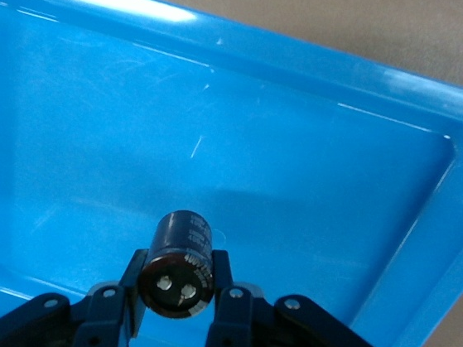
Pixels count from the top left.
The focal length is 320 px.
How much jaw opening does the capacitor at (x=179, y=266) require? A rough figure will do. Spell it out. Three centimetres
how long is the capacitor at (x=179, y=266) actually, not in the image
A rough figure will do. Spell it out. Five centimetres
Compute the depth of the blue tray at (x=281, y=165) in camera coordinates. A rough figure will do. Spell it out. Twenty centimetres
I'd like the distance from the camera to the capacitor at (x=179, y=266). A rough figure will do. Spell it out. Thirteen centimetres
